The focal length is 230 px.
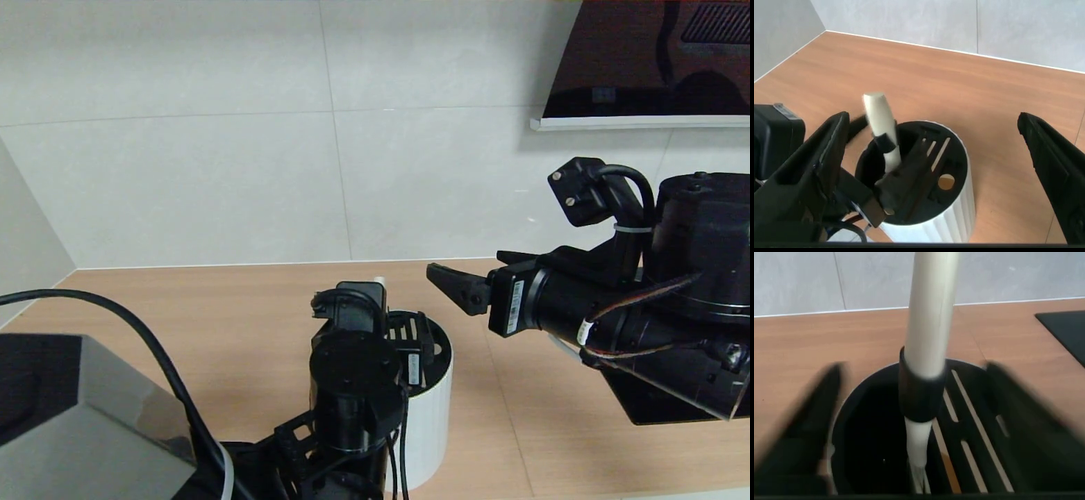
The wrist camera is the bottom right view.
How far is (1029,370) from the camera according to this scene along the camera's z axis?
20.53 inches

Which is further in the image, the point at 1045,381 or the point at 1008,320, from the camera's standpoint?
the point at 1008,320

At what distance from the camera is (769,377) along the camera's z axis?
417mm

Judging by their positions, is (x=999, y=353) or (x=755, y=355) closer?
(x=755, y=355)

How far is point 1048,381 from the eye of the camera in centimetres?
50.1

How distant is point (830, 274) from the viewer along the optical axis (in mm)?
566

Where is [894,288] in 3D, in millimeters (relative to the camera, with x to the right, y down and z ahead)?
(-69, -247, 626)

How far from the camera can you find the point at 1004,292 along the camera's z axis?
713 millimetres

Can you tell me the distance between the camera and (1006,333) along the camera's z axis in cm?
61.8

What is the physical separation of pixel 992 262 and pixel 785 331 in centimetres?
57.7

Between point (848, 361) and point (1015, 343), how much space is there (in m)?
0.414

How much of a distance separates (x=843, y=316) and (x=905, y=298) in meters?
0.188

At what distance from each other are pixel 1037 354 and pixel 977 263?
290 mm

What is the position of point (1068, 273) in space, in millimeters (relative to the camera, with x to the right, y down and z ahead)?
(446, -307, 710)

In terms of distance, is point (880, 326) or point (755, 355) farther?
point (880, 326)

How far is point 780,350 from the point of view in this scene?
1.562ft

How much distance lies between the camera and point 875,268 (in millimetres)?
577

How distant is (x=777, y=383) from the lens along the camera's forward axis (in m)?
0.410

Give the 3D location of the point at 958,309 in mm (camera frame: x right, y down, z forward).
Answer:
(115, -199, 681)

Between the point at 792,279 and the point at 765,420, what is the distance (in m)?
0.391

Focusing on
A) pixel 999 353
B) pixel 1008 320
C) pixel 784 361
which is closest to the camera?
pixel 784 361

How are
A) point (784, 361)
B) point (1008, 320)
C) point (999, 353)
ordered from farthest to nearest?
point (1008, 320), point (999, 353), point (784, 361)

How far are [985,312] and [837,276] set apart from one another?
1.422ft
